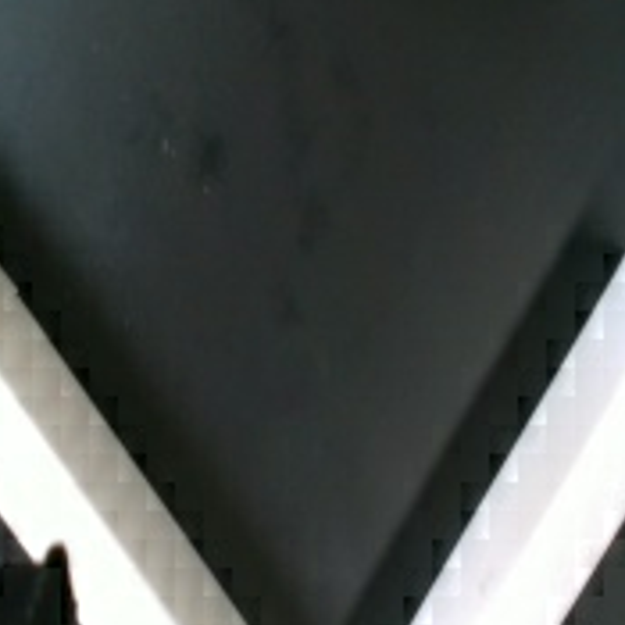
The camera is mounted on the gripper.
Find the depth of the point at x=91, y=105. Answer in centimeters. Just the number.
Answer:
18.7
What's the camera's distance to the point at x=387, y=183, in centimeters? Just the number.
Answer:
19.3
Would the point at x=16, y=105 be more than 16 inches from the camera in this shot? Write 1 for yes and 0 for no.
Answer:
0
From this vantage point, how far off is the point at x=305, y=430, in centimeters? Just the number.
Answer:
20.3
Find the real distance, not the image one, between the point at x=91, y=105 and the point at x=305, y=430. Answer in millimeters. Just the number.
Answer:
95
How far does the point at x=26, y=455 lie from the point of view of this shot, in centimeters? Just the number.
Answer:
17.2
